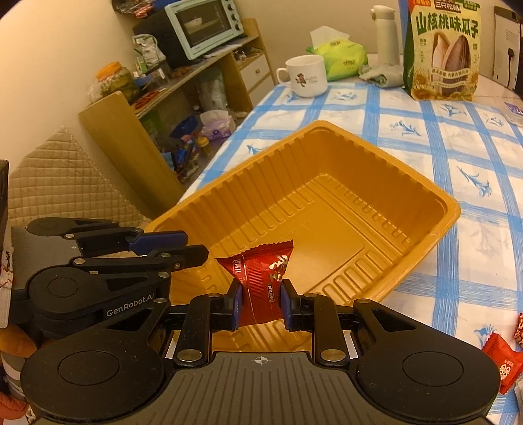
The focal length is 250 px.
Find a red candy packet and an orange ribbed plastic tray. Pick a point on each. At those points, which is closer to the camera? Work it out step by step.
Red candy packet: pixel (260, 267), depth ~ 13.7 cm
Orange ribbed plastic tray: pixel (362, 217), depth ~ 26.6 cm
Depths: 13.7 < 26.6
Answer: red candy packet
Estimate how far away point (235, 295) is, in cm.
10.5
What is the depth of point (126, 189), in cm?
102.9
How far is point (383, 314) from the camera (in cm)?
7.6
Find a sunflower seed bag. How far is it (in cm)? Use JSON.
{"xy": [431, 80], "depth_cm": 33.4}
